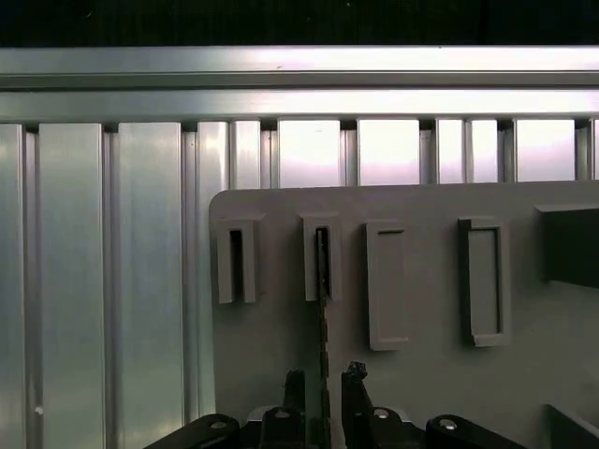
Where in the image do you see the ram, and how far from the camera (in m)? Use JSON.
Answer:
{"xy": [323, 299], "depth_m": 0.158}

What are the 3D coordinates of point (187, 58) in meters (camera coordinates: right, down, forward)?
(-0.054, -0.084, 0.182)

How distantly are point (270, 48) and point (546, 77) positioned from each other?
0.459 ft

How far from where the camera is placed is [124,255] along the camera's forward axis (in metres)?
0.18

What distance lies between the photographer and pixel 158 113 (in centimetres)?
18.3

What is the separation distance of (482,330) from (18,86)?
252 mm

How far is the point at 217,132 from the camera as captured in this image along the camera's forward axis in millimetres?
183

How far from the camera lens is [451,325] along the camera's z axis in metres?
0.18

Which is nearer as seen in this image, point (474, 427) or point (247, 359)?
point (474, 427)

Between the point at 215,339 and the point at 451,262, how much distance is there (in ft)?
0.39

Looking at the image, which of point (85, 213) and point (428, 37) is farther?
point (428, 37)

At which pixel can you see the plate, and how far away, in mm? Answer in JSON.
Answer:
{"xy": [262, 355], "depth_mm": 179}

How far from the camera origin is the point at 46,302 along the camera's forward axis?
182mm

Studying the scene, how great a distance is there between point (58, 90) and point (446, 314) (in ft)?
0.72

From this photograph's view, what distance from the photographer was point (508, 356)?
0.18 m

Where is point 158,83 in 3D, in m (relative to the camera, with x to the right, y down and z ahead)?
(-0.069, -0.072, 0.183)

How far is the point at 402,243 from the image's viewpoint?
17.0 cm

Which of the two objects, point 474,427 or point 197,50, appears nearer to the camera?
point 474,427

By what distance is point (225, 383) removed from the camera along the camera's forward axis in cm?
17.9
